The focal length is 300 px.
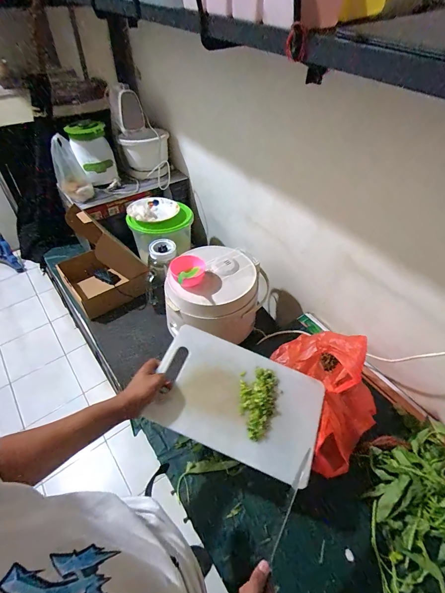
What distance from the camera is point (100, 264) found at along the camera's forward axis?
123.0 cm

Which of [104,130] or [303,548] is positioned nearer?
[303,548]

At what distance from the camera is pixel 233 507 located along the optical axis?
669mm

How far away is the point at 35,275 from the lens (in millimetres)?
2338

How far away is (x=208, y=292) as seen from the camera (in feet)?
2.808

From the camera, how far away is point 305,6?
15.01 inches

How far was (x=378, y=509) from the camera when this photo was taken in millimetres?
663

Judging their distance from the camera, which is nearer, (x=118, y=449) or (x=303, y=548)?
(x=303, y=548)

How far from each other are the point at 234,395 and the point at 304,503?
1.027 ft

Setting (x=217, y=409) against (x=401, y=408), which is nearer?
(x=217, y=409)

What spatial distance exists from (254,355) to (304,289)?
455 millimetres

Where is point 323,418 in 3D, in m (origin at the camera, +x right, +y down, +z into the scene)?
(0.218, 0.263, 0.651)

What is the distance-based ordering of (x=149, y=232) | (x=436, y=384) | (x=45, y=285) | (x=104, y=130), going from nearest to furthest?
(x=436, y=384)
(x=149, y=232)
(x=104, y=130)
(x=45, y=285)

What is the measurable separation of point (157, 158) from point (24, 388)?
1.492m

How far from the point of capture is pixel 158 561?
14.31 inches

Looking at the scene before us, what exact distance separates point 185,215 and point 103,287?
1.528ft

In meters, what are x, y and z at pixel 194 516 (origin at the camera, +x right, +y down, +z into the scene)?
(-0.062, 0.482, 0.662)

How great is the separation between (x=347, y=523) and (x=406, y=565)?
0.118 meters

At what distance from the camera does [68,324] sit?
199.1cm

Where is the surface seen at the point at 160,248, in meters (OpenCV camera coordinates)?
(-0.215, -0.168, 1.049)

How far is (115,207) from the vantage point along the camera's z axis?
3.976ft

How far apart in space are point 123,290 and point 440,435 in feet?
3.408

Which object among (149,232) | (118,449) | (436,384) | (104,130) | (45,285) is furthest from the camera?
(45,285)
